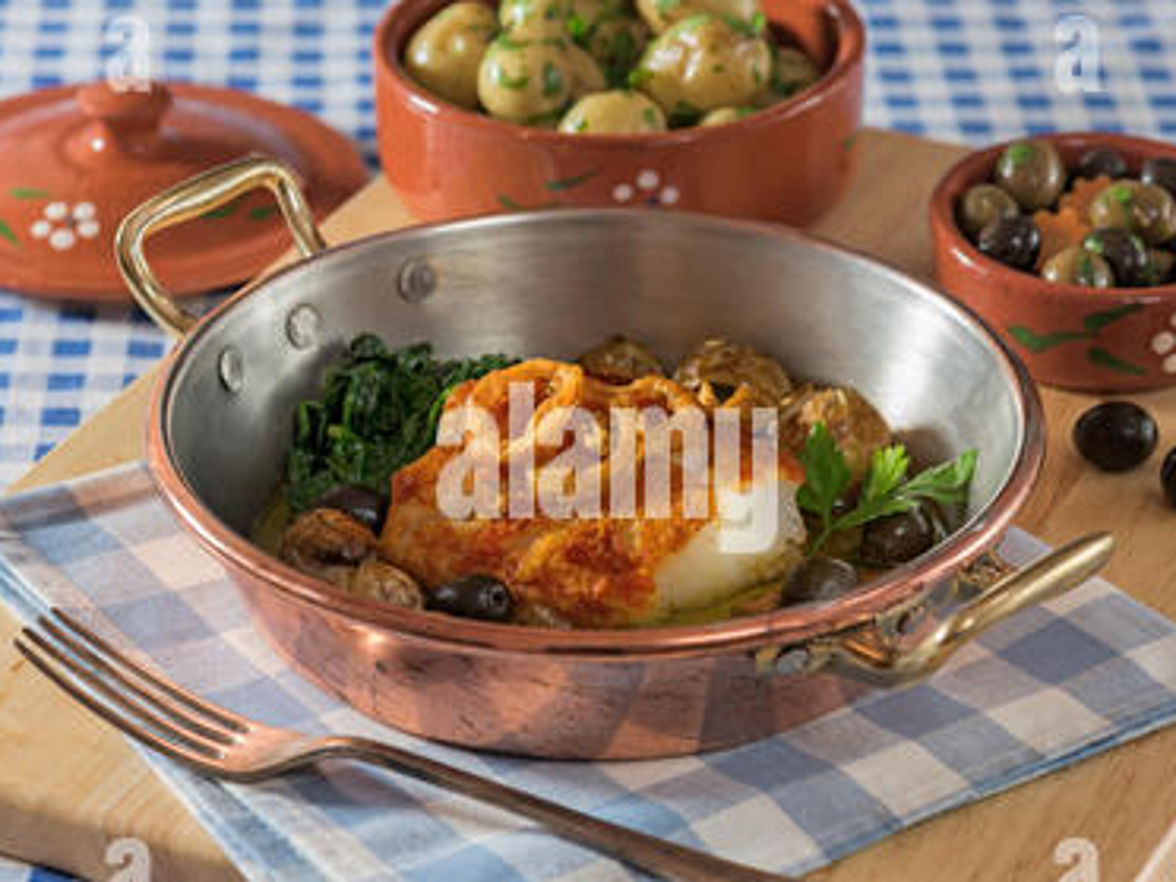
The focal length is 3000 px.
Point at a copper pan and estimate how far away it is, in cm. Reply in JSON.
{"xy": [554, 320], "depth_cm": 79.6}
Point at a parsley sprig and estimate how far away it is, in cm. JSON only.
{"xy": [877, 485], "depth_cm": 72.1}
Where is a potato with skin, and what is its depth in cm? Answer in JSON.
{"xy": [703, 67], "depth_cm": 84.7}
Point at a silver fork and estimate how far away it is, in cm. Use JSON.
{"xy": [289, 753], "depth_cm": 66.0}
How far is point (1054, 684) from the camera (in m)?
0.693
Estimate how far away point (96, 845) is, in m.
0.670
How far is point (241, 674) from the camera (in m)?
0.699
